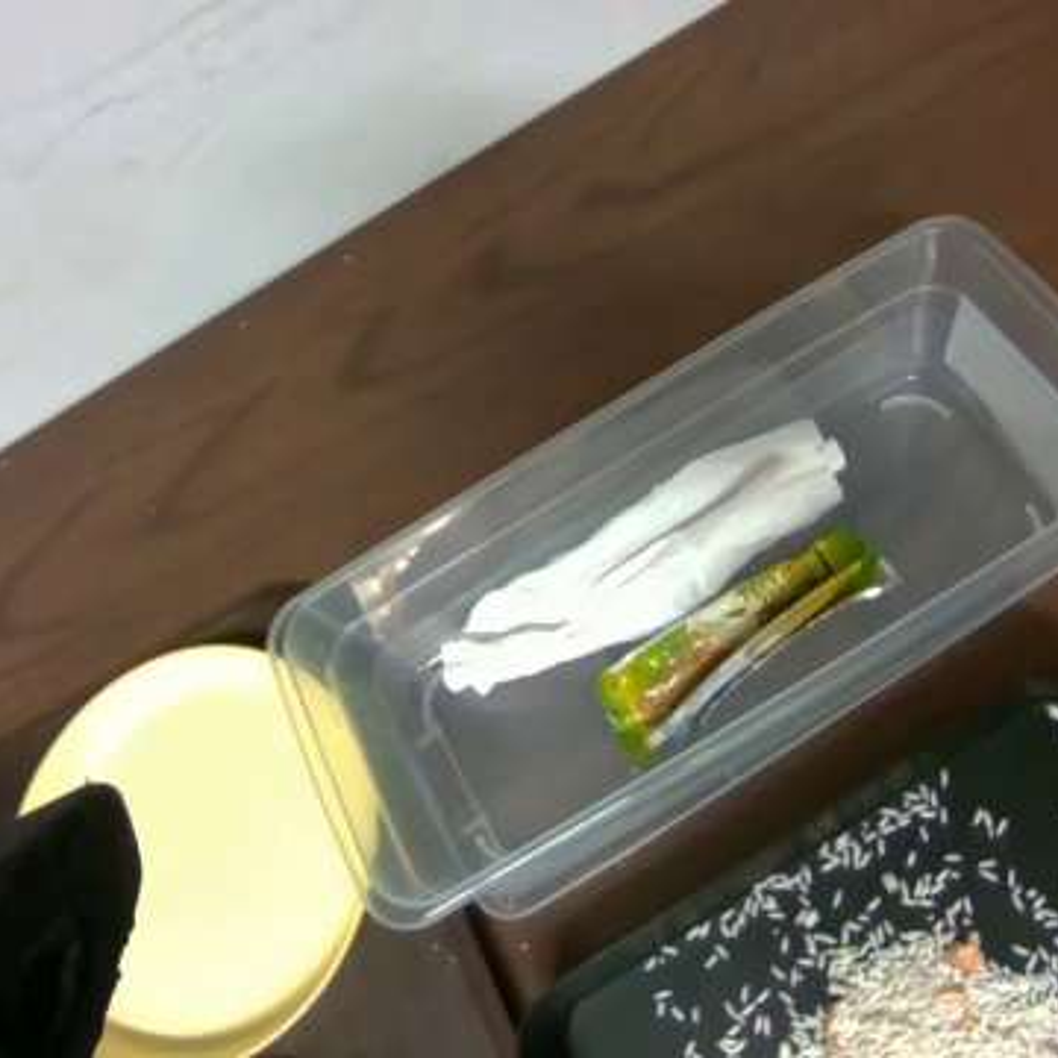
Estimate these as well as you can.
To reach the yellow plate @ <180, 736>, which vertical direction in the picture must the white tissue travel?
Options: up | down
down
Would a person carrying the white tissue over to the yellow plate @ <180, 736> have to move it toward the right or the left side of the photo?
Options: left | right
left
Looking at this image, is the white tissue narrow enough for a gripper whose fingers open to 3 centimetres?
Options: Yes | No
No
